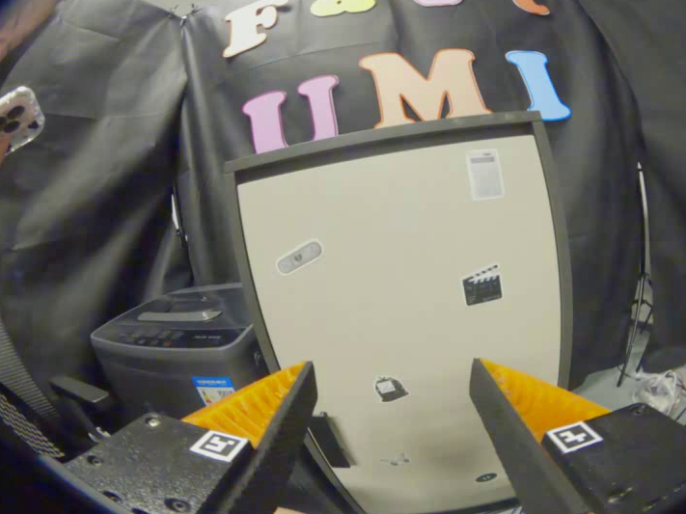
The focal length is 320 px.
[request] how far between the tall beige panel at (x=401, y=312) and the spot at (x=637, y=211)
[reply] Measured point to point, the tall beige panel at (x=401, y=312) and the spot at (x=637, y=211) are 92.7 centimeters apart.
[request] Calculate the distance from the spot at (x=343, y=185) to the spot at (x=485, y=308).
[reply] The segment joining the spot at (x=343, y=185) and the spot at (x=485, y=308) has a length of 18.9 centimeters.
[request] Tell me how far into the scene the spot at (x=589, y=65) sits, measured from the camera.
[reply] The depth at the spot at (x=589, y=65) is 59.8 centimeters.
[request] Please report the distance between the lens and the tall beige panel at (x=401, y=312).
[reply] The photo places the tall beige panel at (x=401, y=312) at a depth of 28.9 centimeters.
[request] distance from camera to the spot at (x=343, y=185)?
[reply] The depth of the spot at (x=343, y=185) is 28.2 centimeters.
